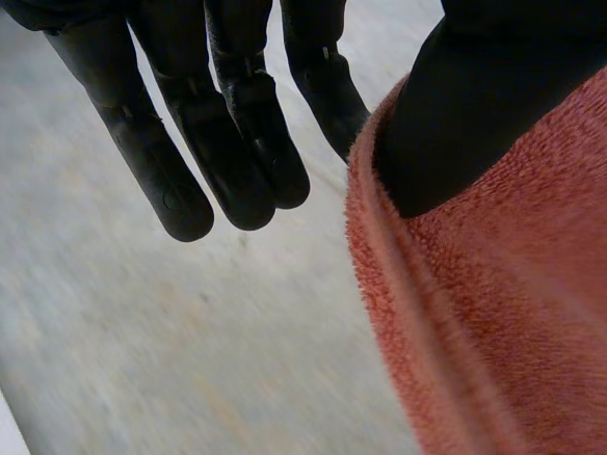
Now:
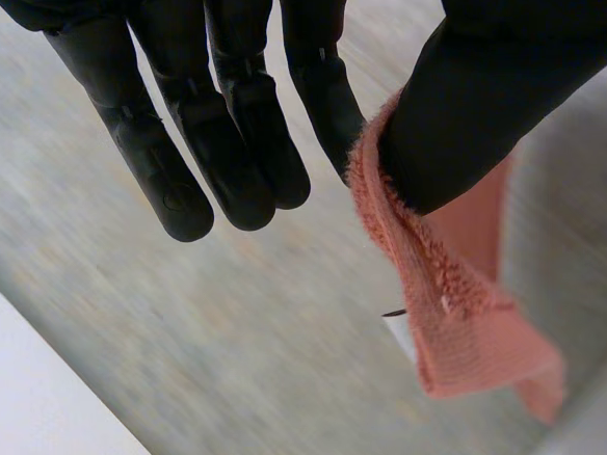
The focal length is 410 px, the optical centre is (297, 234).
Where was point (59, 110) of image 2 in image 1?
[149, 311]
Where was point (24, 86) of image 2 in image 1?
[121, 286]
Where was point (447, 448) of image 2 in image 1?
out of view
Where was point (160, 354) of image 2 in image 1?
out of view
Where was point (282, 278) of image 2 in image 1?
out of view
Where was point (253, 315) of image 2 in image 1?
out of view
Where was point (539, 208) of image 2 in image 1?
out of view
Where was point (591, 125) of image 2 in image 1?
out of view
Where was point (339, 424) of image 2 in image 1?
out of view
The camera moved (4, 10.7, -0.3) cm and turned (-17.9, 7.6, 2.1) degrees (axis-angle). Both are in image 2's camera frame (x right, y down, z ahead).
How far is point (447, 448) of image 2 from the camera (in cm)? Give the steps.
Same point in image 1: out of view, so can't triangulate
Estimated depth ≈ 50.0 cm
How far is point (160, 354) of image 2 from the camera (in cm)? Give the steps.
Same point in image 1: out of view, so can't triangulate
Estimated depth ≈ 51.9 cm
